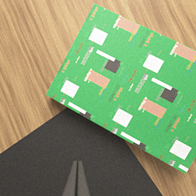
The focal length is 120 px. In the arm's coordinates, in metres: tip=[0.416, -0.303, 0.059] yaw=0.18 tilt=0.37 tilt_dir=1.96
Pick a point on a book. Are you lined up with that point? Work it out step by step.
Book: at (139, 87)
Going straight down, the gripper lands at: (86, 130)
Gap right in the image: about 0.084 m
Gap up in the image: about 0.072 m
Image right, in the arm's axes = (cos(yaw), sin(yaw)) = (cos(0.18), sin(0.18)) = (0.984, 0.179)
Image up, in the arm's axes = (-sin(yaw), cos(yaw)) = (-0.179, 0.984)
Move = gap right * image right + gap up * image up = 0.084 * (0.984, 0.179) + 0.072 * (-0.179, 0.984) = (0.070, 0.086) m
New position = tip + move = (0.416, -0.303) + (0.070, 0.086) = (0.486, -0.217) m
Length of the move = sqrt(0.070^2 + 0.086^2) = 0.111 m
Lined up (within 0.02 m)? 0.111 >= 0.02, so no
